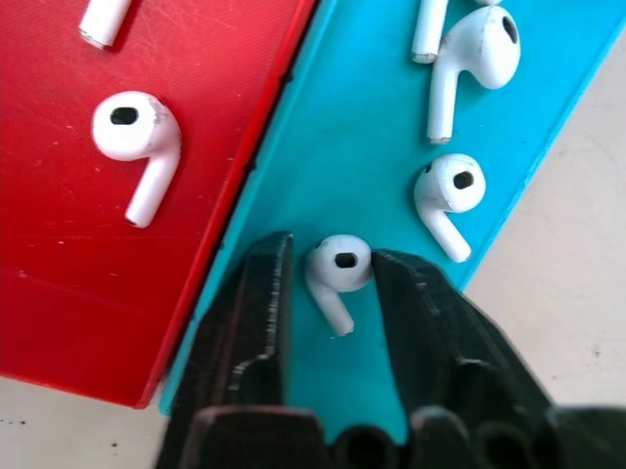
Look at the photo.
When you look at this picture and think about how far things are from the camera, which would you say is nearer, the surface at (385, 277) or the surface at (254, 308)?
The surface at (254, 308) sits closer.
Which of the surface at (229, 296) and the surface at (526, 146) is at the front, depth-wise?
The nearer one is the surface at (229, 296).
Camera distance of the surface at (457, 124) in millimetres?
The surface at (457, 124) sits about 106 millimetres away.
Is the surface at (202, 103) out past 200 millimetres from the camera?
No
